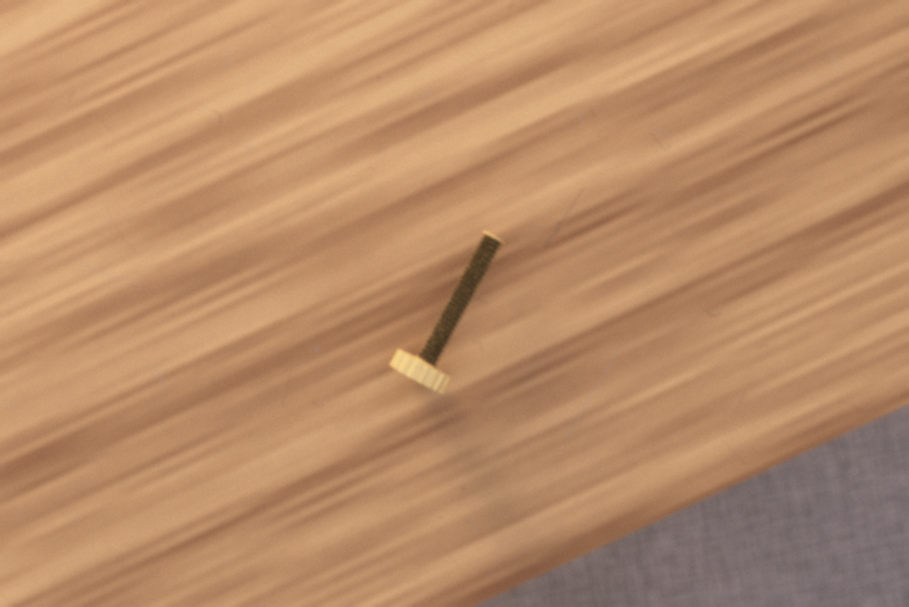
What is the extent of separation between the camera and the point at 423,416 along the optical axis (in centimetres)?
28.3

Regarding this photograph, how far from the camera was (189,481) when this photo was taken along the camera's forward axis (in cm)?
28.3

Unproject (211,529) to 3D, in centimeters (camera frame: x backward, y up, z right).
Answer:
(-28.3, -4.5, -4.8)

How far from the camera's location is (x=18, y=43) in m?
0.284

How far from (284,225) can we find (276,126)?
0.77 inches

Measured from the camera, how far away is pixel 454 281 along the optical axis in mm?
284

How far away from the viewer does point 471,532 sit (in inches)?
11.15

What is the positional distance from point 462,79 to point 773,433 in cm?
9.3

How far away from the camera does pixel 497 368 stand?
284 millimetres

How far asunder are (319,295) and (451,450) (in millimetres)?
40

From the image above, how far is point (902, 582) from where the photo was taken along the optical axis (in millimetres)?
614

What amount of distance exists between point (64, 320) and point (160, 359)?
0.020 m

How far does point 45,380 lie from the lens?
28.4 cm

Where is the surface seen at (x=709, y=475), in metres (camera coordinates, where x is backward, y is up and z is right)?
(-0.283, -0.034, 0.050)
